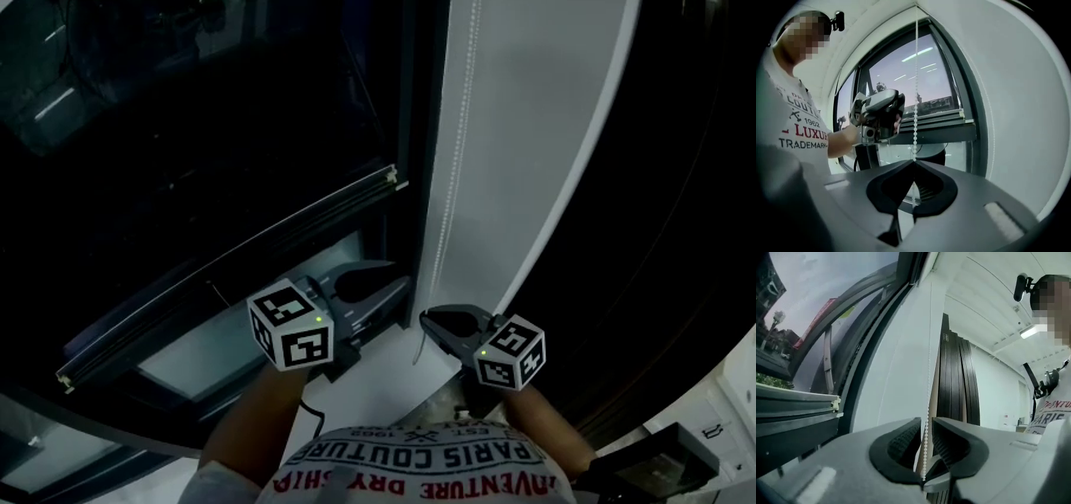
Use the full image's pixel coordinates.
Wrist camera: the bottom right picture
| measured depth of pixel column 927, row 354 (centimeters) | 36.9 |
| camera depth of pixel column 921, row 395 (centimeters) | 32.5 |
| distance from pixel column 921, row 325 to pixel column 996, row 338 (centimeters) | 229.0 |
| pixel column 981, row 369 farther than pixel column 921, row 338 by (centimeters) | 136.6 |
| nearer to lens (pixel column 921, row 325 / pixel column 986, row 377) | pixel column 921, row 325 |
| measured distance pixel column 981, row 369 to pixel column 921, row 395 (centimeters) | 212.0 |
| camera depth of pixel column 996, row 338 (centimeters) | 149.0 |
